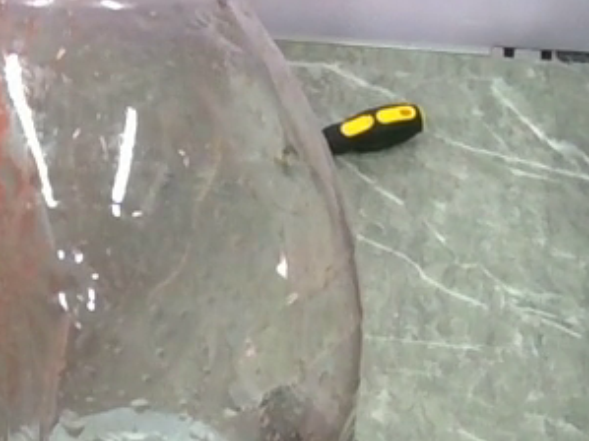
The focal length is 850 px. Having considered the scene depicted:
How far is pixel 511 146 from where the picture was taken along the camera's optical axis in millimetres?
665

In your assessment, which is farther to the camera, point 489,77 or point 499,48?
point 499,48

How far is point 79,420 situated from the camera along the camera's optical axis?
8.0 cm

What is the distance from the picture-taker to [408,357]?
0.52 metres

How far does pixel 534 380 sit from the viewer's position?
511mm

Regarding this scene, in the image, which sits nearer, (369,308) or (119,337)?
(119,337)

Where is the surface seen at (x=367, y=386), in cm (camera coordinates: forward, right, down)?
(50.5, 4.1, 9.8)

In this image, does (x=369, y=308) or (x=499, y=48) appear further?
(x=499, y=48)

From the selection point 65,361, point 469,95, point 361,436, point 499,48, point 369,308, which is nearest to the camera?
point 65,361

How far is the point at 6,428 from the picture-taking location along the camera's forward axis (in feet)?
0.26

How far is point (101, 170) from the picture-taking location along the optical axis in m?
0.08

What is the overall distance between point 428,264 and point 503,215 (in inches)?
2.81

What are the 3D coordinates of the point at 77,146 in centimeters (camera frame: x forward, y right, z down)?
(8.2, -2.1, -0.7)

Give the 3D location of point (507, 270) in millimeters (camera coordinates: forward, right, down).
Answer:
(573, 133, 34)

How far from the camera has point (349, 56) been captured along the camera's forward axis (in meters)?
0.75

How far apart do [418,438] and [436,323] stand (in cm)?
8.4

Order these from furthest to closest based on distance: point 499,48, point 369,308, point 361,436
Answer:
point 499,48 → point 369,308 → point 361,436

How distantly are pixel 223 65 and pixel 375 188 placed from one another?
0.55 m

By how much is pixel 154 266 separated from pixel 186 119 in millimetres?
15

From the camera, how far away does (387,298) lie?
555 mm

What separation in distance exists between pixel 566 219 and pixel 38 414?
56.7 cm

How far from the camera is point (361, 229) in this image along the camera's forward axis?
0.60 meters
